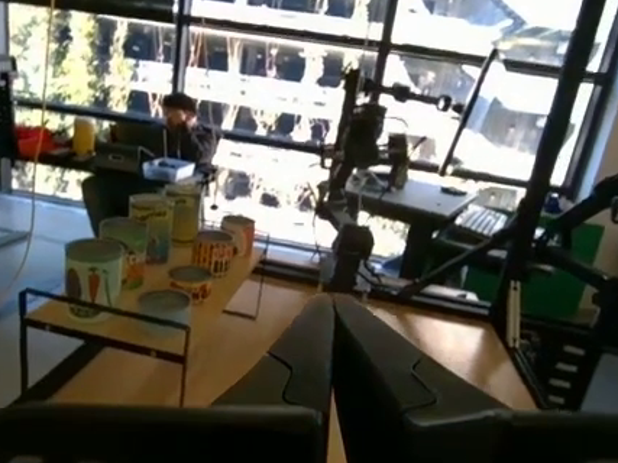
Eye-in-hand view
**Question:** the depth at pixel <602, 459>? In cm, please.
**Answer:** 3.7 cm or so.

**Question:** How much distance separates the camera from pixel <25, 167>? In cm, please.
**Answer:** Maybe 356.4 cm.

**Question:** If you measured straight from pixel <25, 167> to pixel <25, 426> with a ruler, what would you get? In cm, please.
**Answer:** They're about 420.1 cm apart.

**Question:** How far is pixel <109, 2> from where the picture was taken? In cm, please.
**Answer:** Somewhere near 343.2 cm.

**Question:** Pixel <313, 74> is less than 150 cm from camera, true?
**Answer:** no

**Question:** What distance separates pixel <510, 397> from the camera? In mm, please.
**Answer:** Close to 816 mm.

